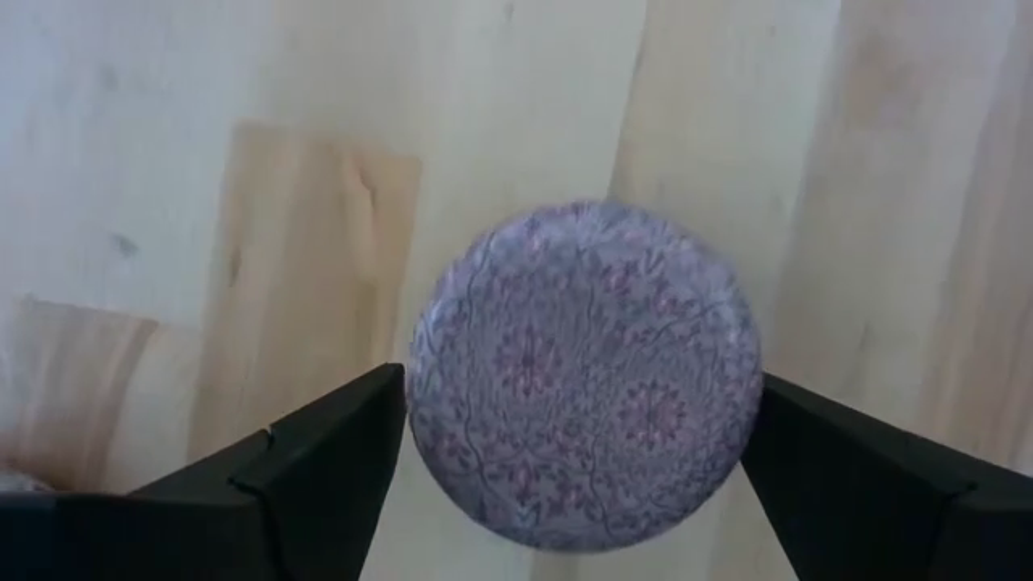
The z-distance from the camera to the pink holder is 86 millimetres.
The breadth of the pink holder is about 59 millimetres.
